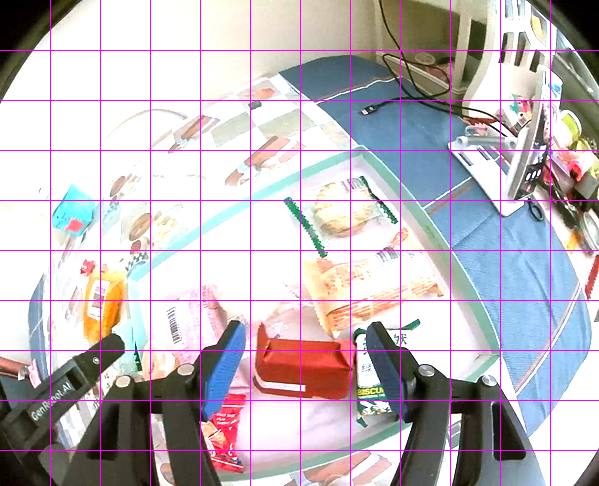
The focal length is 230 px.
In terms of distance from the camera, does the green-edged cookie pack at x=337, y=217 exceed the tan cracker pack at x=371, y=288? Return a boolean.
True

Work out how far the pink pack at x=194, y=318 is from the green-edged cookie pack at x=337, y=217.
14.3 cm

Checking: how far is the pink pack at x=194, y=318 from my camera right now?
16.7 cm

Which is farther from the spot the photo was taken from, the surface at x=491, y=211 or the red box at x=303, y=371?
The surface at x=491, y=211

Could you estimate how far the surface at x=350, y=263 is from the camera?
16.1 cm

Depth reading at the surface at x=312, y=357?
13.8 cm

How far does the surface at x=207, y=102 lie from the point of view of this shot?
33.7 cm

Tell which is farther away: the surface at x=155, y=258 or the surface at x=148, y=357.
The surface at x=155, y=258

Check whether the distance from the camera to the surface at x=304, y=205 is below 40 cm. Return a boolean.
True

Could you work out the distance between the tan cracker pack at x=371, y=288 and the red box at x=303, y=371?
7.0 cm

